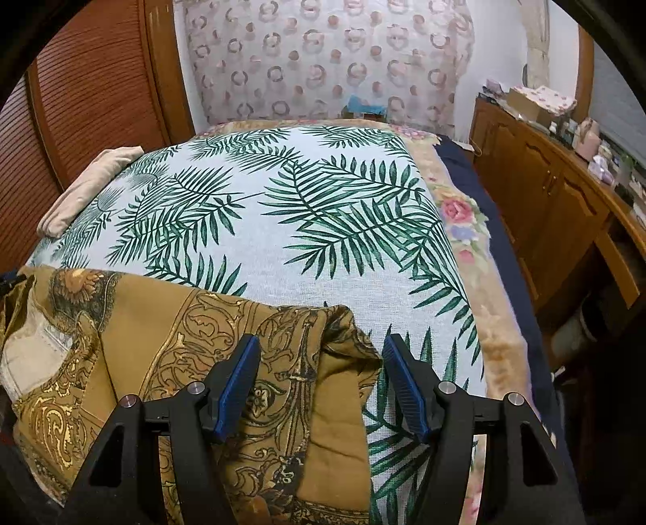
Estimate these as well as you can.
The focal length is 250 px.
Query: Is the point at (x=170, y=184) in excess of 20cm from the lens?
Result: yes
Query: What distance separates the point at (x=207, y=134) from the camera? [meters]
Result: 1.137m
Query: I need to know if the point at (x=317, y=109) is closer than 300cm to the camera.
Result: yes
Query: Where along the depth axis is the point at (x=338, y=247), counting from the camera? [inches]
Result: 6.9in
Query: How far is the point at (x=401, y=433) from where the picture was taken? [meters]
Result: 0.100m
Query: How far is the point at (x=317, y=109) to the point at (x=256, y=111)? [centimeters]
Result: 52.4cm
